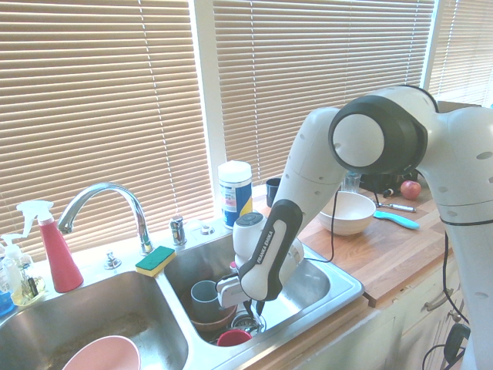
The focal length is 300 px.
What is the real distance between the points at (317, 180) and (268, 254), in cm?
17.7
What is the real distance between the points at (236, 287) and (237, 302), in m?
0.052
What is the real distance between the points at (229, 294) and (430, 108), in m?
0.614
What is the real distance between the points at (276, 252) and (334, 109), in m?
0.282
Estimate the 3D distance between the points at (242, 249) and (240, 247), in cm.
0.7
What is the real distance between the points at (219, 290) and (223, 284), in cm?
2.3
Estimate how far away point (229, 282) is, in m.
0.794
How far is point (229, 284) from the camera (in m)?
0.789
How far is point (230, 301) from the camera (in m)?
0.806
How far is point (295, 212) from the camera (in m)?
0.549
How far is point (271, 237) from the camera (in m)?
0.583
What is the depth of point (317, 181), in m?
0.539
